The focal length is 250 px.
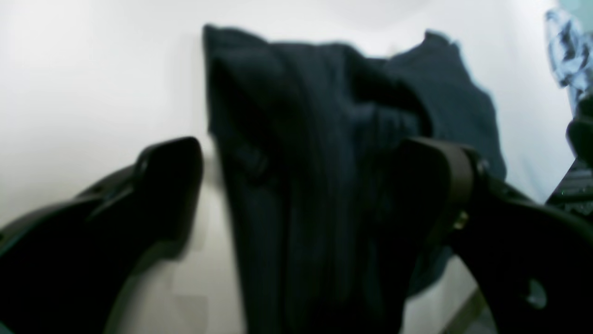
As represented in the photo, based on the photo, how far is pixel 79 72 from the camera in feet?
0.306

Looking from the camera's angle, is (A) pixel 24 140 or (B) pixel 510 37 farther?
(B) pixel 510 37

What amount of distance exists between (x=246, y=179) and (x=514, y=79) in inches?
16.01

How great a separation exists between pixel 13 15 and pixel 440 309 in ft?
0.910

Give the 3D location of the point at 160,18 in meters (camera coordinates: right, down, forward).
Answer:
(-0.063, -0.068, 0.112)

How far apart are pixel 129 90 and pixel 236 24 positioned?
0.064 m

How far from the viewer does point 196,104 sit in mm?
103

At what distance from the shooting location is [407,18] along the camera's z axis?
0.218 metres

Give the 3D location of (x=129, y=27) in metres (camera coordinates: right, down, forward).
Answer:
(-0.072, -0.060, 0.105)

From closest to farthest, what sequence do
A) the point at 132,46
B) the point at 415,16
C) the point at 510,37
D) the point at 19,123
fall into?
1. the point at 19,123
2. the point at 132,46
3. the point at 415,16
4. the point at 510,37

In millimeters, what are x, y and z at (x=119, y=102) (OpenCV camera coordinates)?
(-72, -27, 99)

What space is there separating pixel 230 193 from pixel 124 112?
53 millimetres

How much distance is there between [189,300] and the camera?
103 mm

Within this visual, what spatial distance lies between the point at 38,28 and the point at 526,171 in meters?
0.444

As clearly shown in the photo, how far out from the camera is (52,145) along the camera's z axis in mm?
86

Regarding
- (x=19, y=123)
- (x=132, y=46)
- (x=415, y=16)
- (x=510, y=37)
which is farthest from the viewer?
(x=510, y=37)

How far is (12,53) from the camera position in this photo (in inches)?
3.28

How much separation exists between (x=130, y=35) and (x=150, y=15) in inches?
0.56

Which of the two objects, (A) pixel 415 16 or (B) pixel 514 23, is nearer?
(A) pixel 415 16

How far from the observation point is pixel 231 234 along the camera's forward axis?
9.7 centimetres

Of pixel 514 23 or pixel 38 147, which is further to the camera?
pixel 514 23

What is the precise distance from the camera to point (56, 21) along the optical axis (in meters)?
0.091

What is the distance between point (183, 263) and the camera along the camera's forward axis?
4.09 inches
